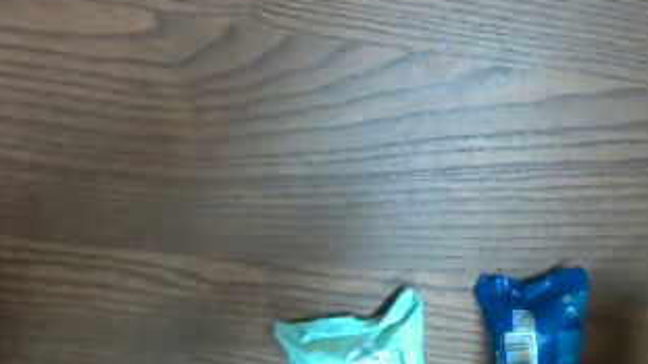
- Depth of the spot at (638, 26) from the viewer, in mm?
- 369 mm.
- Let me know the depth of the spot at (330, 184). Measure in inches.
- 14.5 in.
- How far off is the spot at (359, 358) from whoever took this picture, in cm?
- 34.1 cm.
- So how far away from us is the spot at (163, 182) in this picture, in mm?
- 366 mm.
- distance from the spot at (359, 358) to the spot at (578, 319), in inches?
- 4.8 in.
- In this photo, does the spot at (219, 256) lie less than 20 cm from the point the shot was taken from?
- No.
